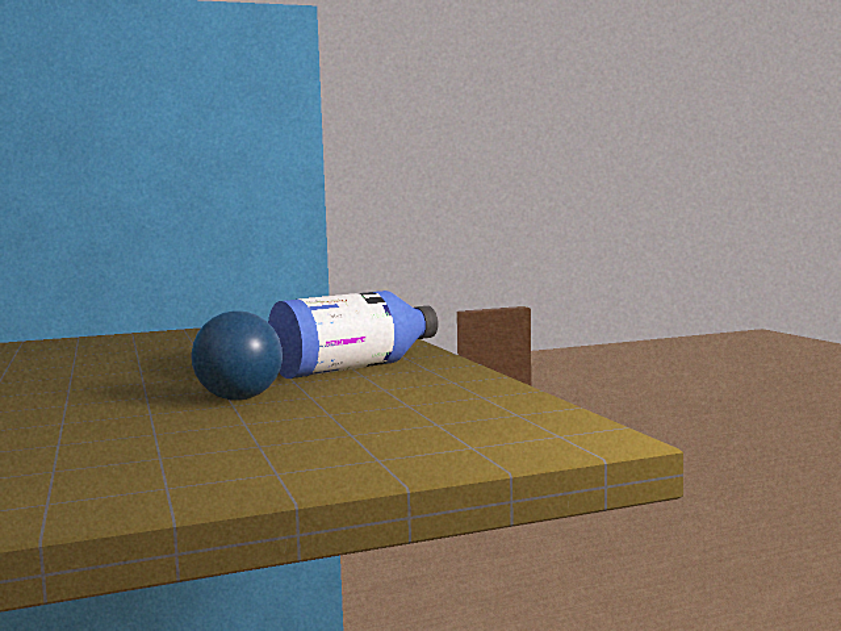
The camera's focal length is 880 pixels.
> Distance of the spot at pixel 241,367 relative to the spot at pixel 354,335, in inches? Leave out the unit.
5
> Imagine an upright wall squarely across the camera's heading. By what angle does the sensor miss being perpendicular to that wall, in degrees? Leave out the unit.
82
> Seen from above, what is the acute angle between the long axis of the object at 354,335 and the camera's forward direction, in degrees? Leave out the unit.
56
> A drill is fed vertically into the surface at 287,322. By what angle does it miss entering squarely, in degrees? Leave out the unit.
90
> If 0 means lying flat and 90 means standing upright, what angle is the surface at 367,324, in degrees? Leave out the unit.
72
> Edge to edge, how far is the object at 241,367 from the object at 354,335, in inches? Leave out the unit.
1
